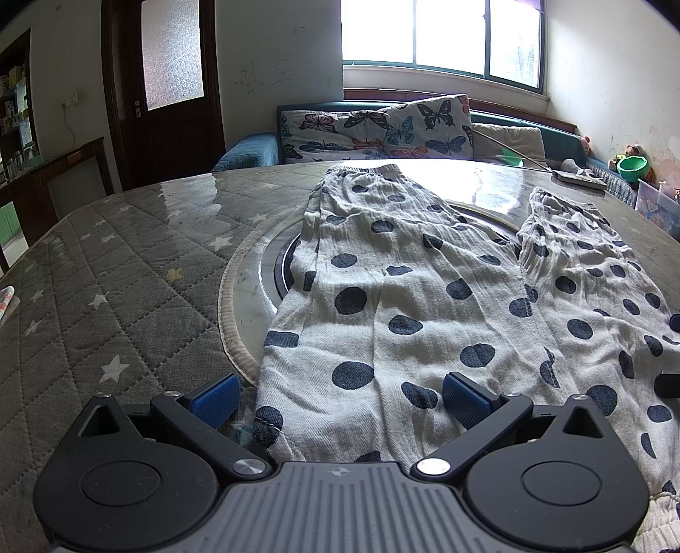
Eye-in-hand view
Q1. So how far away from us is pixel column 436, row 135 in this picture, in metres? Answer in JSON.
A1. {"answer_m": 1.6}

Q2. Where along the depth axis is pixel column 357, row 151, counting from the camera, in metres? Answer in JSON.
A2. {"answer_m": 1.6}

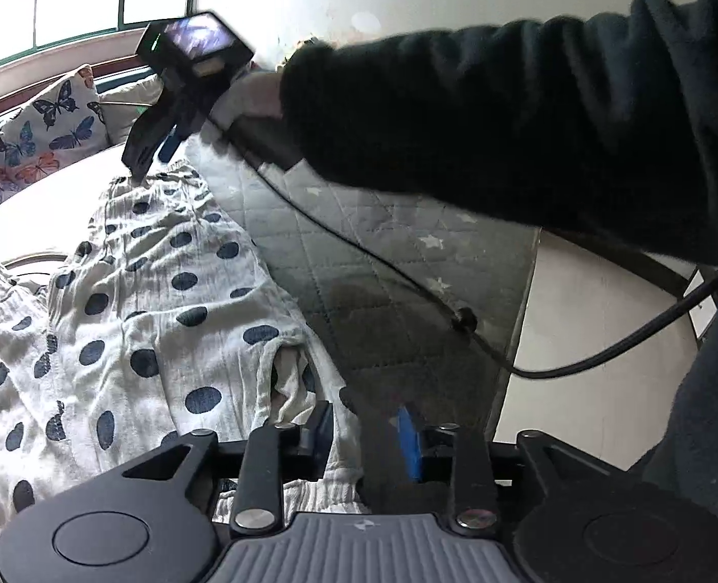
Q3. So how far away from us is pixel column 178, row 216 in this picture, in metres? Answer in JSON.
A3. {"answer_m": 0.3}

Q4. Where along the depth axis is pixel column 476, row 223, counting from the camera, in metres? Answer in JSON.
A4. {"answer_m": 0.4}

